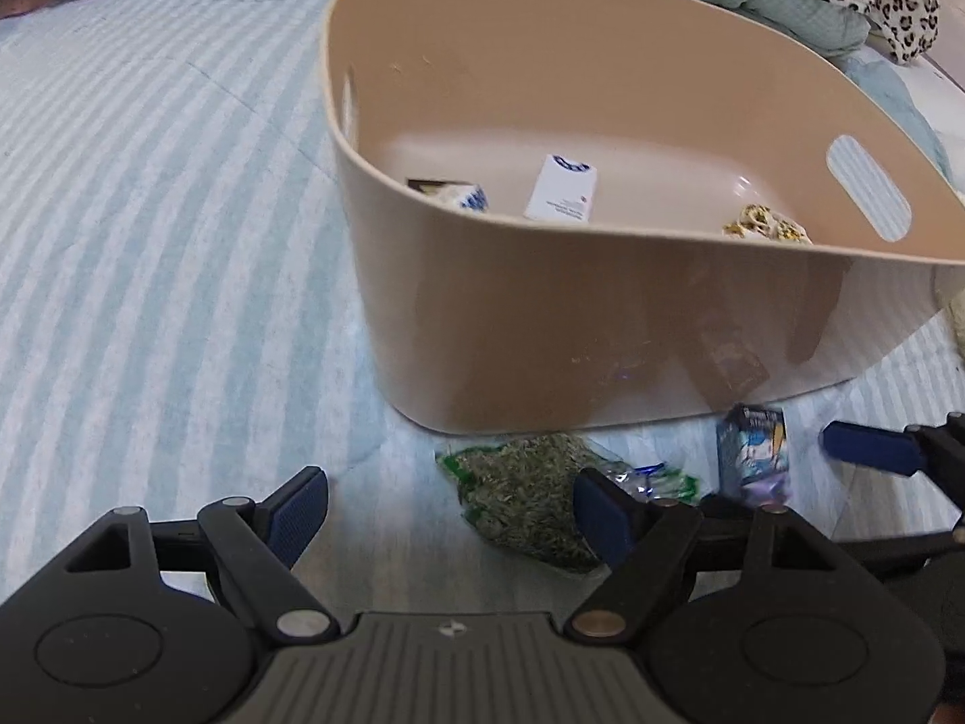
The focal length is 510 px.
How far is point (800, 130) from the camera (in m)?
0.253
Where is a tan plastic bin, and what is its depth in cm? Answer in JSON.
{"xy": [587, 334], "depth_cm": 11.7}
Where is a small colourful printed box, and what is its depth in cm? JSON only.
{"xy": [753, 455], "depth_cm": 16.4}
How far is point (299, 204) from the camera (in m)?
0.231
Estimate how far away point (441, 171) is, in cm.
26.3
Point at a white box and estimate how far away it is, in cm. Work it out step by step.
Location: (561, 188)
Opposite edges: (534, 184), (592, 201)
Size in the image = sqrt((592 - 534)**2 + (201 - 184)**2) = 60 px
True size ~ 3.2 cm
Depth = focal length * true size / size in the image = 510 * 3.2 / 60 = 27.2 cm
